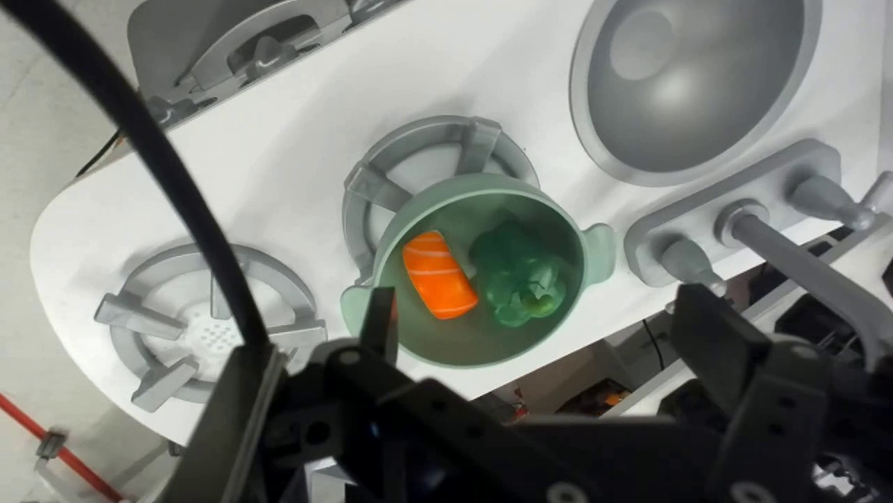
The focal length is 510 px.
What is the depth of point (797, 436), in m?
0.08
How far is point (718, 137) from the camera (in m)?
0.34
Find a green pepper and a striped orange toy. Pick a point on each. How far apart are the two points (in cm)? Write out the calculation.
Green pepper: pixel (513, 263), depth ~ 28.0 cm
Striped orange toy: pixel (439, 276), depth ~ 28.6 cm
Difference across the image ~ 4.1 cm
Depth difference = 28.6 - 28.0 = 0.6 cm
Distance = sqrt(difference across the image**2 + depth difference**2) = sqrt(4.1**2 + 0.6**2) = 4.1 cm
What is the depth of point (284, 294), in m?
0.33
